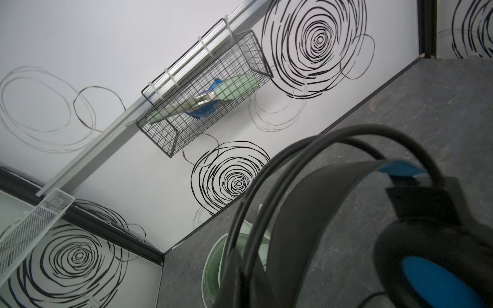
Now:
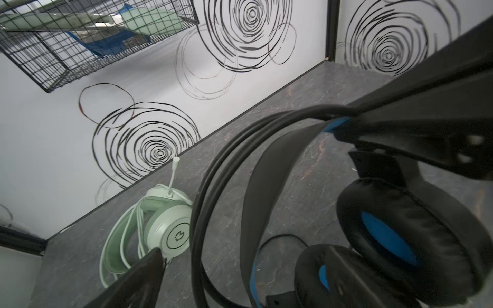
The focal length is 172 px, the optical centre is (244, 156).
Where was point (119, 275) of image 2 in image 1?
[215, 300]
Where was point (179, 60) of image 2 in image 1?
[252, 102]
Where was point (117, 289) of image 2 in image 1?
on the gripper
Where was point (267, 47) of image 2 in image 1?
[339, 66]
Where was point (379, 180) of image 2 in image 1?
moved
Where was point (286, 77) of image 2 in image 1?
[364, 90]
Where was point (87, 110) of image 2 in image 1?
[188, 155]
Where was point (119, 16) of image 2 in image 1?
[213, 92]
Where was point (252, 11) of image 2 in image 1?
[319, 38]
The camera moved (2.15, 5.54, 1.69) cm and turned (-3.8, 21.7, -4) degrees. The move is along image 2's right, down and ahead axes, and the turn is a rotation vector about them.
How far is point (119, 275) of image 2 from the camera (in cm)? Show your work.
In image 1: (215, 300)
Lens distortion: small, but non-square pixels can throw off triangulation
Depth by eye ≈ 37.4 cm
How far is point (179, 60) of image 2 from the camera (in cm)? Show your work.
In image 1: (252, 102)
Lens distortion: small, but non-square pixels can throw off triangulation
Depth by eye ≈ 49.0 cm
